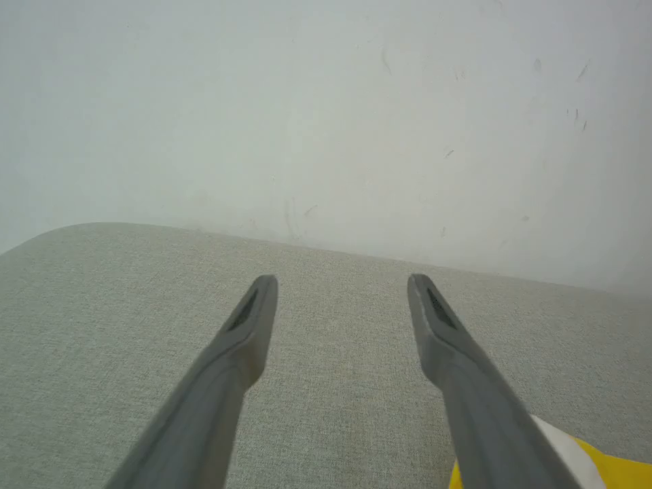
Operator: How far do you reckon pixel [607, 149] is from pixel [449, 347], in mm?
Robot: approx 555 mm
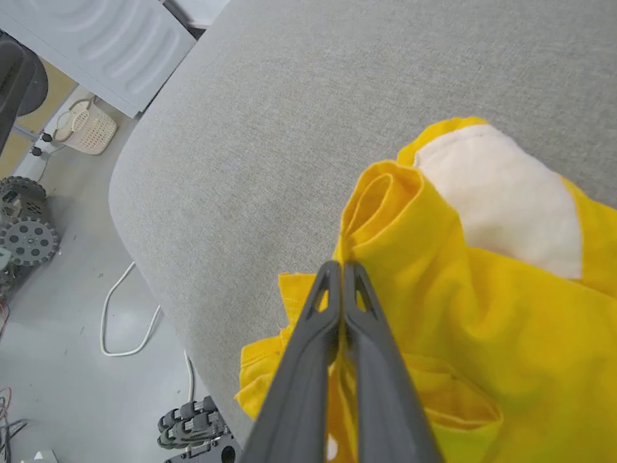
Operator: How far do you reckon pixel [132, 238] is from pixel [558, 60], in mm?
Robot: approx 347 mm
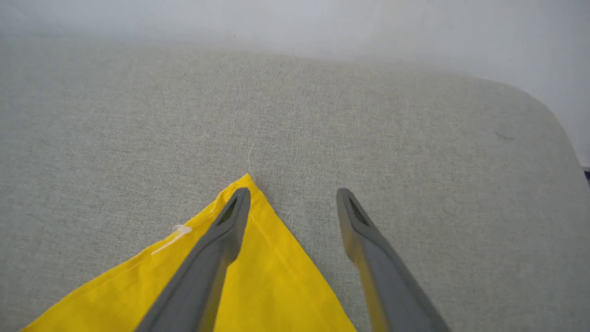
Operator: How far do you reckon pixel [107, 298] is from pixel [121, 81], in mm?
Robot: approx 205 mm
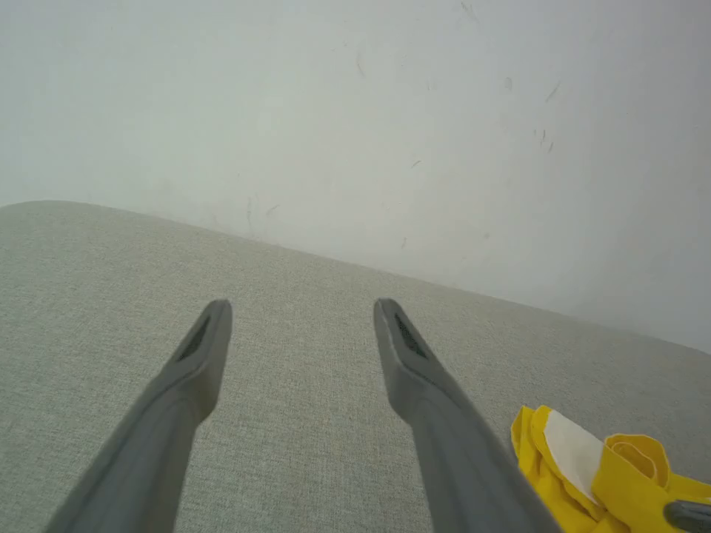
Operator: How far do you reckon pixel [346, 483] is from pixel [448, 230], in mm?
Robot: approx 468 mm
